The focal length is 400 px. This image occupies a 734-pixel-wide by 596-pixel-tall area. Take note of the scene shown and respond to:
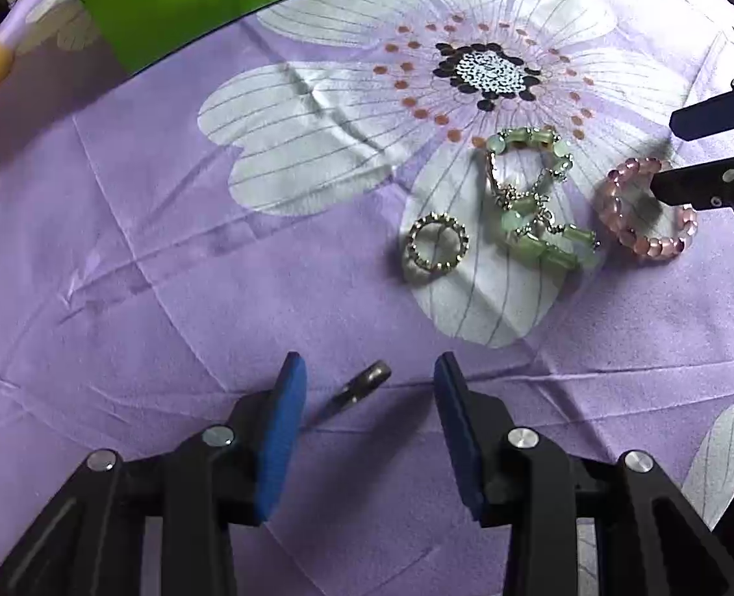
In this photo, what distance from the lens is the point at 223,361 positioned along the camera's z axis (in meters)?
0.134

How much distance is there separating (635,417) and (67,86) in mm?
349

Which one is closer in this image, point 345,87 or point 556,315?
point 556,315

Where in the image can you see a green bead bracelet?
[532,199]

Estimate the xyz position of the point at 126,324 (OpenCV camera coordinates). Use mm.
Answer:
(-94, 12, 137)

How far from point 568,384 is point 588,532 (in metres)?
0.061

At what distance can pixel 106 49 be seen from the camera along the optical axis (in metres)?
0.181

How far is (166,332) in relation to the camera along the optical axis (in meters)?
0.136

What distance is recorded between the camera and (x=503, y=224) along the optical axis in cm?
14.2

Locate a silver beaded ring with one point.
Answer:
[436,247]

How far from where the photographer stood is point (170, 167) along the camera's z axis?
0.505ft

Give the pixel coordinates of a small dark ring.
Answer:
[364, 385]

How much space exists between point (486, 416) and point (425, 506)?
0.180 feet

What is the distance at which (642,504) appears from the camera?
0.176 feet

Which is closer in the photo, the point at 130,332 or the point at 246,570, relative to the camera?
the point at 246,570

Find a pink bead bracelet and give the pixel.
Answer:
[644, 210]

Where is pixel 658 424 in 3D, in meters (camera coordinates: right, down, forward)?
(0.115, 0.054, 0.122)

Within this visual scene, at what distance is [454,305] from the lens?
137mm

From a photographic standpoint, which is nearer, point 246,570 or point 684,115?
point 246,570

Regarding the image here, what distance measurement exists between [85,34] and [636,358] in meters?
0.384

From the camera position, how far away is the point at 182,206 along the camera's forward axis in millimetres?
149
